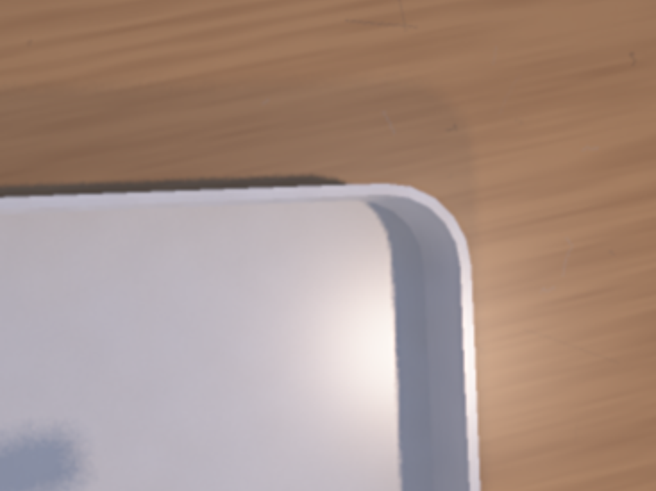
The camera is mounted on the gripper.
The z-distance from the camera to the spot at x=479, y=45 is 25 cm.
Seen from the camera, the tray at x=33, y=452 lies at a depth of 22 cm.
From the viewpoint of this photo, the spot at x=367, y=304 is 24 cm away.
